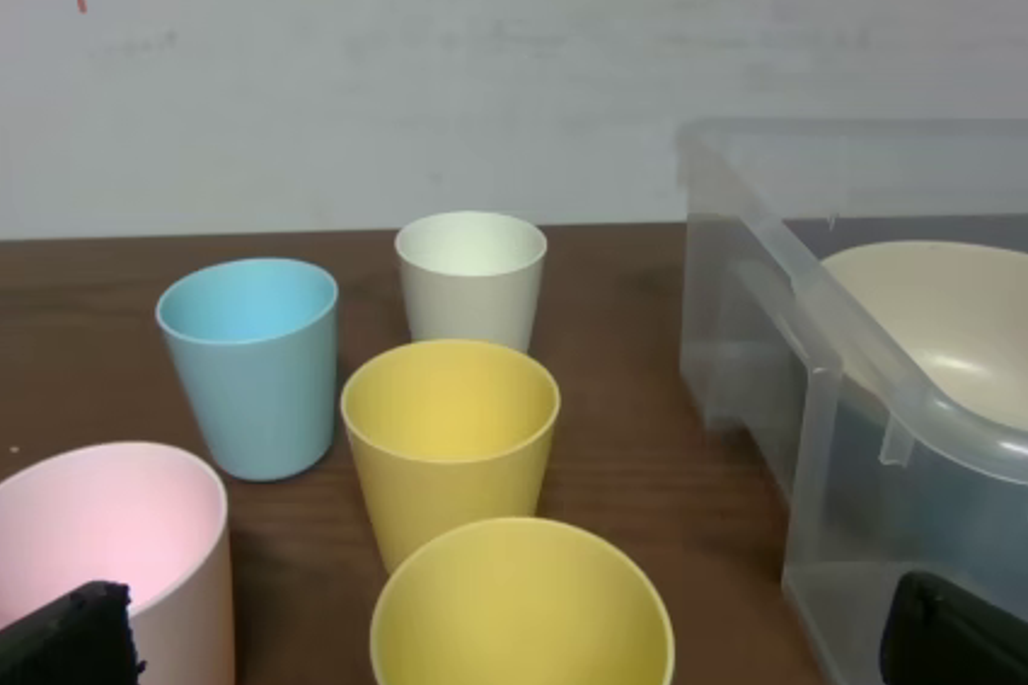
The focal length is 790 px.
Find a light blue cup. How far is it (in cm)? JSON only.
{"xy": [250, 313], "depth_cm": 36.5}
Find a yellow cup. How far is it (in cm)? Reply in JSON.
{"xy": [448, 403], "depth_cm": 31.8}
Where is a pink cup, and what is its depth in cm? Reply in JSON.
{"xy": [114, 511], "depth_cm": 25.9}
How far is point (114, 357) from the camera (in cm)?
44.7
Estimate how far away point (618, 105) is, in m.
0.567
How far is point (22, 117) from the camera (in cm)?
53.4
